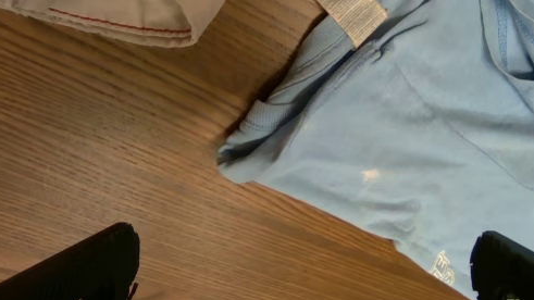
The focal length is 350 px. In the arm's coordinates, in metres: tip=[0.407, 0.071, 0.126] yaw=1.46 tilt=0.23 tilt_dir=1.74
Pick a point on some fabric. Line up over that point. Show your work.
Fabric: pixel (448, 133)
Spot straight below the gripper: (259, 91)
Error right in the image ≈ 0.131 m
Error up in the image ≈ -0.037 m
Image right, in the arm's axes = (cos(yaw), sin(yaw)) = (cos(1.46), sin(1.46)) = (0.111, 0.994)
Image up, in the arm's axes = (-sin(yaw), cos(yaw)) = (-0.994, 0.111)
Move = error right × image right + error up × image up = 0.131 × (0.111, 0.994) + (-0.037) × (-0.994, 0.111) = (0.051, 0.126) m
Goal = tip + move = (0.407, 0.071) + (0.051, 0.126) = (0.458, 0.197) m
Distance to move = √(0.051² + 0.126²) = 0.136 m
Lined up already (within 0.02 m)? 0.136 ≥ 0.02, so no
